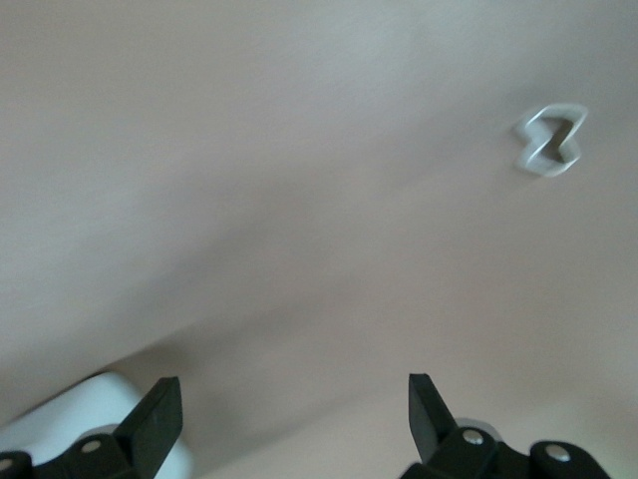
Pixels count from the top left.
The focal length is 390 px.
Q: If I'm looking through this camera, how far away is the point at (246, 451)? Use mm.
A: 407
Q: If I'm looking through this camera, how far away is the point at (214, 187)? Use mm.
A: 324
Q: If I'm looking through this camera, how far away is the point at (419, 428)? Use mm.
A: 134
